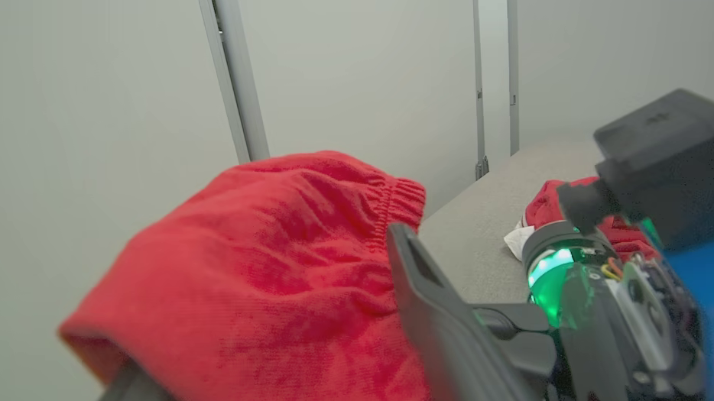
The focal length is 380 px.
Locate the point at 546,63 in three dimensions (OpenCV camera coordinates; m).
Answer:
(0.657, -0.476, 1.348)

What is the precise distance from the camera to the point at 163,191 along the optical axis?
58.5cm

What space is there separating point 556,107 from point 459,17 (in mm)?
470

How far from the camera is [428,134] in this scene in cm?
124.8

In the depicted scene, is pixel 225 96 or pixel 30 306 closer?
pixel 30 306

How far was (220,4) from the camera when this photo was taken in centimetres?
63.0

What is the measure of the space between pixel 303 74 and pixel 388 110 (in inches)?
13.07

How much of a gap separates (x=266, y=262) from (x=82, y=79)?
553 mm

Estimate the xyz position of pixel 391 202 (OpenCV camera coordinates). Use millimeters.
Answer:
(13, 1, 137)

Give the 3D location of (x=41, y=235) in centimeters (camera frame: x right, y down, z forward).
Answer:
(-41.9, 4.7, 45.6)

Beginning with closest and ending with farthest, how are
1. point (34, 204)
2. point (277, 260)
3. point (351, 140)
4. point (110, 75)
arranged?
point (277, 260)
point (34, 204)
point (110, 75)
point (351, 140)

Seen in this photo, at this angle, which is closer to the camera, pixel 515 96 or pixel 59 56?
pixel 59 56

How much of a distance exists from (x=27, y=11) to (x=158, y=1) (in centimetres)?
17.9

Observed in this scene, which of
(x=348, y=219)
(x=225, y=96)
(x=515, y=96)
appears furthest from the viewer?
(x=515, y=96)

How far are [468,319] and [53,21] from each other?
24.06 inches

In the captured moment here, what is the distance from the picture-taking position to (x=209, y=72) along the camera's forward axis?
627 millimetres

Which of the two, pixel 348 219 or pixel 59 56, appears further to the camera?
pixel 59 56

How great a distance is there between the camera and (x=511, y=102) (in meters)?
1.48

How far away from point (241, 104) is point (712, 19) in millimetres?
1256

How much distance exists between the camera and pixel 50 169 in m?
0.46

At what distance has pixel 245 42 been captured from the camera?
26.60 inches

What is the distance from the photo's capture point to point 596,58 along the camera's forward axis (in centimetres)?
123.8

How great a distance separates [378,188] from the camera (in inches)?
5.43
